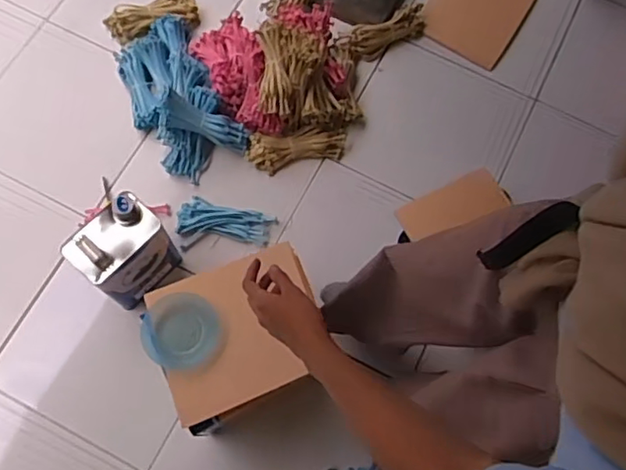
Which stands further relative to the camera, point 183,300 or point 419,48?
point 419,48

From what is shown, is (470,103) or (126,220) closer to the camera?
(126,220)

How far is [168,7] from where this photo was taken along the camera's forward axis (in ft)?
4.55

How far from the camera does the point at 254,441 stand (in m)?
1.24

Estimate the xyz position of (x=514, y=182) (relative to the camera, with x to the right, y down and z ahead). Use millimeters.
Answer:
(463, -121, 1356)

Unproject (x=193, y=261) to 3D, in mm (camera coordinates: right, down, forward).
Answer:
(-257, 58, 1271)

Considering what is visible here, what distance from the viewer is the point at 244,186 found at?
1316 mm

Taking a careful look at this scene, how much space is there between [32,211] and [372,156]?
0.76 metres

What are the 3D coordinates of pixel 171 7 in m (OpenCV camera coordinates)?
(-0.332, -0.533, 1.386)

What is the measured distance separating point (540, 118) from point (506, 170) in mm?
162

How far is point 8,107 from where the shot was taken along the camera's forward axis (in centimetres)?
137.1

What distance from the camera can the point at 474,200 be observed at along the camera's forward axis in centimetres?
121.1

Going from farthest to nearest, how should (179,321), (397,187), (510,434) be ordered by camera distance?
(397,187) → (179,321) → (510,434)

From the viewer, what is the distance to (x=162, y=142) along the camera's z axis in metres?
1.30

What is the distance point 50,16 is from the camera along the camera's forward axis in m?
1.45

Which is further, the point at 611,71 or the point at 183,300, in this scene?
the point at 611,71

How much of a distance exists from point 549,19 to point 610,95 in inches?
9.81

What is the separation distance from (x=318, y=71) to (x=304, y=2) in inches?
9.62

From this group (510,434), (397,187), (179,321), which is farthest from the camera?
(397,187)

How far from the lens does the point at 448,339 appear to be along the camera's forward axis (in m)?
0.82

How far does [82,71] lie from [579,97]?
3.870 ft

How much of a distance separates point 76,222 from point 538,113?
1086 millimetres

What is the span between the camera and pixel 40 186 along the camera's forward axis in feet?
4.30
